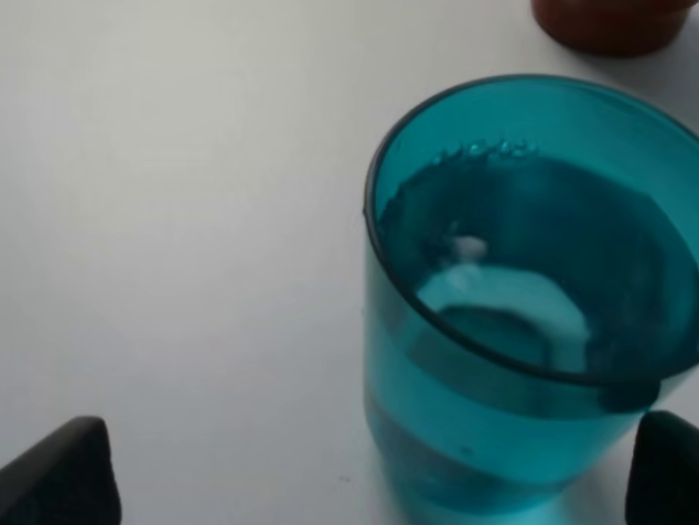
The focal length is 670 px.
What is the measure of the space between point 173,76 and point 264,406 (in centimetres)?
15.1

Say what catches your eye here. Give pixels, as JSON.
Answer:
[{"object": "cup", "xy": [527, 308]}]

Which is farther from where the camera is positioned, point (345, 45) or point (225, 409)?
point (345, 45)

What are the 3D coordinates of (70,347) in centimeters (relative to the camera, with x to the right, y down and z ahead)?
(-8.8, 2.7, 21.5)

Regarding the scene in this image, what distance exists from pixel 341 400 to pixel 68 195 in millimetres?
127

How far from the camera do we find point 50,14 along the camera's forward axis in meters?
0.303

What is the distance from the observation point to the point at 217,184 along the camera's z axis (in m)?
0.251

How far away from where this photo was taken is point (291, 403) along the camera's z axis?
20.5 cm

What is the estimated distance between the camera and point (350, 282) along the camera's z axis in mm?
229

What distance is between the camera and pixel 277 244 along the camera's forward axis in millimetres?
237

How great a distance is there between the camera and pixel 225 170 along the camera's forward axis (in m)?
0.255

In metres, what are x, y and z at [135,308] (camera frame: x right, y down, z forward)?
(-0.071, 0.015, 0.222)

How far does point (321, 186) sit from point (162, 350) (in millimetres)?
83

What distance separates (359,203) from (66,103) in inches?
5.00

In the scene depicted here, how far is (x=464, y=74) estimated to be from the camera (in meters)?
0.285

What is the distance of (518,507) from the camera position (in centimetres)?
18.5

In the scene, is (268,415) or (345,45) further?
(345,45)
